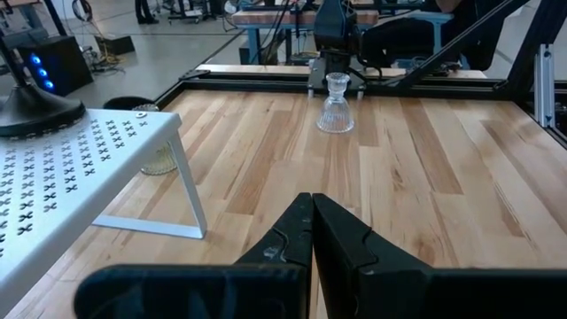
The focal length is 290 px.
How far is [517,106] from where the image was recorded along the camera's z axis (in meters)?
0.564

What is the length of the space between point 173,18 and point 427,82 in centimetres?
546.7

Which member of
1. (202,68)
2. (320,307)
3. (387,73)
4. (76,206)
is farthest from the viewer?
(202,68)

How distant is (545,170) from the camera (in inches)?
15.91

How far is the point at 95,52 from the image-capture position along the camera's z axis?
11.605ft

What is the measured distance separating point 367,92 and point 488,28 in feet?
0.785

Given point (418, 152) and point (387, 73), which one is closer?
point (418, 152)

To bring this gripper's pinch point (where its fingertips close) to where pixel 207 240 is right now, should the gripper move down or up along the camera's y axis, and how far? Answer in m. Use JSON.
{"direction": "down", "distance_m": 0.071}

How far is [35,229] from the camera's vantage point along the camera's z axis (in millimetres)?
150

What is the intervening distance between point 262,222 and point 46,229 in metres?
0.228

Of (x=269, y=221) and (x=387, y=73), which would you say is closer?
(x=269, y=221)

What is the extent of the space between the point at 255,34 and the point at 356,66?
1.219m

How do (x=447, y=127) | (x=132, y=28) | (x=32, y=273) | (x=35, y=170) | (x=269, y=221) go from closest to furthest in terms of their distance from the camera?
(x=32, y=273)
(x=35, y=170)
(x=269, y=221)
(x=447, y=127)
(x=132, y=28)

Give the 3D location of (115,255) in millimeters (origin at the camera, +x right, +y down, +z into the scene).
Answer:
(-192, 104, 321)

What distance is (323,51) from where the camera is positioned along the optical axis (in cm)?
60.1

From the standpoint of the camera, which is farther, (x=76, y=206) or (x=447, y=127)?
(x=447, y=127)

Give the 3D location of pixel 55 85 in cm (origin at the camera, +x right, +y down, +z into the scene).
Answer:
(-233.1, -79.0, 287.9)

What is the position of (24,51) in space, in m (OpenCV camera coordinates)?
(-2.483, -1.062, 2.707)

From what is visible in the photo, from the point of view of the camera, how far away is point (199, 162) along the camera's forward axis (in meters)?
0.461

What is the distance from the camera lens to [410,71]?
23.91 inches

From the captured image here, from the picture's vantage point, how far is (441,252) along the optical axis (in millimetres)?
306

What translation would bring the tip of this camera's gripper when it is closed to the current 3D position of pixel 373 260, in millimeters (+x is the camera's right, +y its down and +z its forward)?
(8, 1, -50)

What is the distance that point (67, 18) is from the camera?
3.812 m

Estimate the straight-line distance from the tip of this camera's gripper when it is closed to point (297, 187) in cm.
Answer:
29.3

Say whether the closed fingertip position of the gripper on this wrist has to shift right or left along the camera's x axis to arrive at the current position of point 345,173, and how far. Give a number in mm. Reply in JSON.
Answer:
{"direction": "right", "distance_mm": 78}

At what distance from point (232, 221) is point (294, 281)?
333mm

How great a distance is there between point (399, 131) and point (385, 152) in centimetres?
7.5
